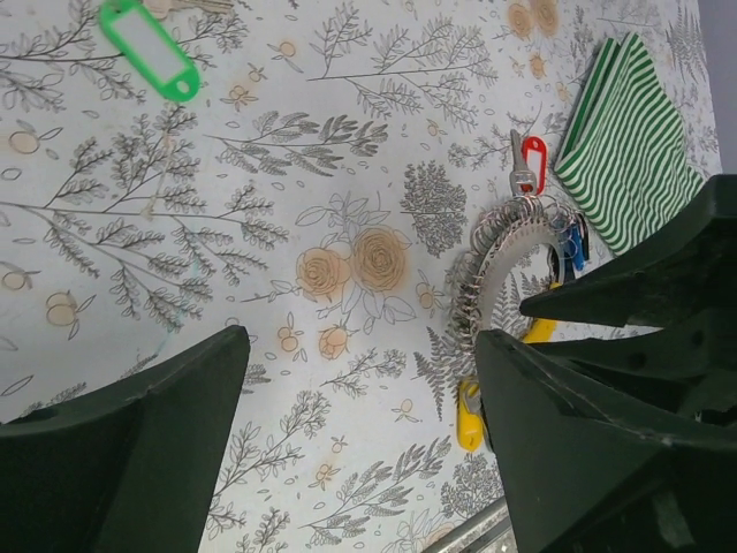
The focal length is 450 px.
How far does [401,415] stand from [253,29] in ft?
0.76

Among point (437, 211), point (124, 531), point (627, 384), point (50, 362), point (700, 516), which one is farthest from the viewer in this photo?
point (437, 211)

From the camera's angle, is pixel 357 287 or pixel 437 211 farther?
pixel 437 211

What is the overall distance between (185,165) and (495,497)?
0.29 metres

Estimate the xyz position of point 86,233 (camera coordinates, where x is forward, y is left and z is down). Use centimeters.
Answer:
(18.5, 11.8, -2.0)

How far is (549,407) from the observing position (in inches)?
3.63

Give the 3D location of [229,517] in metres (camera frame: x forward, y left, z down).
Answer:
(0.210, 0.067, 0.111)

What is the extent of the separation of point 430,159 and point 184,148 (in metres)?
0.15

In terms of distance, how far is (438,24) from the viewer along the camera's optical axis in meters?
0.31

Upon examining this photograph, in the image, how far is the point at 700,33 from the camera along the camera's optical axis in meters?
0.59

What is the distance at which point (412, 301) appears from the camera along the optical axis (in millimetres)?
281

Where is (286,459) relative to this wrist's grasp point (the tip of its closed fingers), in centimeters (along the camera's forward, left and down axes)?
(7.8, 3.9, 7.1)

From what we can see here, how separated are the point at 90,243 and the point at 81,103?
0.195 ft

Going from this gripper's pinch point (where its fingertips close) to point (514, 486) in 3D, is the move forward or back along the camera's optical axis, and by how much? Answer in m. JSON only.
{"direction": "back", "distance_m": 0.034}

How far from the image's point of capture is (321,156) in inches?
9.87

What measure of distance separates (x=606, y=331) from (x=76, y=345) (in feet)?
1.33

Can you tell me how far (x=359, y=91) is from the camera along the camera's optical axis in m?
0.27

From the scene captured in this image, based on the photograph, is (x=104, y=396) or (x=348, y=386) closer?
(x=104, y=396)

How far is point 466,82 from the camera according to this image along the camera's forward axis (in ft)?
1.06

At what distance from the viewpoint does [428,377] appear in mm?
285

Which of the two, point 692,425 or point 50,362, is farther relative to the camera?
point 50,362

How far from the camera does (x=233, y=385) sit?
0.13 metres

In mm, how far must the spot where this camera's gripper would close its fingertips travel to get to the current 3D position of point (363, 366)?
112

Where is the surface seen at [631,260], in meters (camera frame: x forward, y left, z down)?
(0.195, -0.115, -0.009)

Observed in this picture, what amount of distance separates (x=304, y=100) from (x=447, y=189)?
11.2 cm

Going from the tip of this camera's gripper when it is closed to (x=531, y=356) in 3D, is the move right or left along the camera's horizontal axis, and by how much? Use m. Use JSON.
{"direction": "right", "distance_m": 0.044}

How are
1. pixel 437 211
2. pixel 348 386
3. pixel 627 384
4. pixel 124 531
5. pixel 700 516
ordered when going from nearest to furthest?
pixel 700 516, pixel 124 531, pixel 627 384, pixel 348 386, pixel 437 211
